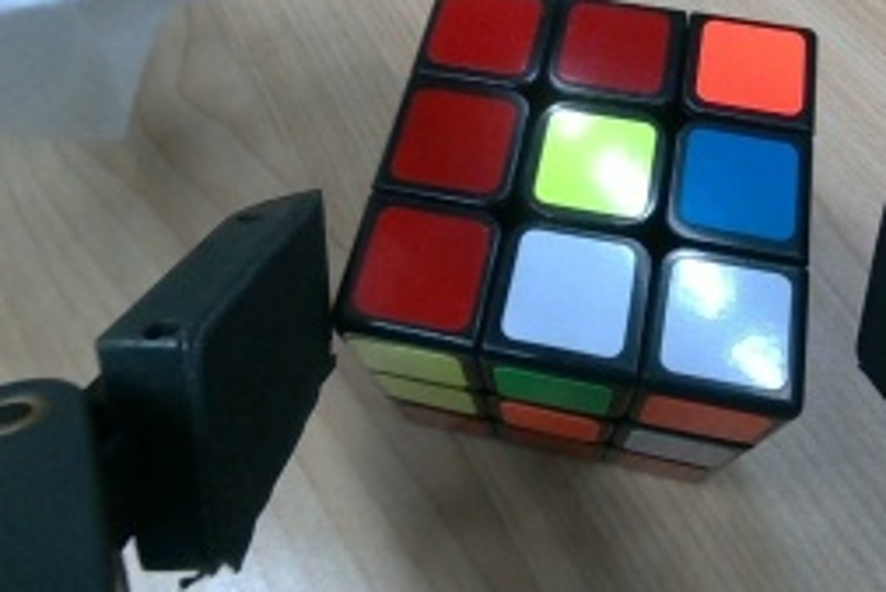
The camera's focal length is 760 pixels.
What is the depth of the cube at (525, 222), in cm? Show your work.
True span ≈ 5.4 cm
Endpoints: (368, 200), (805, 262)
Apparent span = √((805 − 368)² + (262 − 200)²) = 441 px
Depth = focal length × true span / apparent span = 760 × 5.4 / 441 = 9.3 cm
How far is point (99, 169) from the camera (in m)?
0.167
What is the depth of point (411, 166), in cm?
9.9
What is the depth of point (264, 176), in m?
0.165
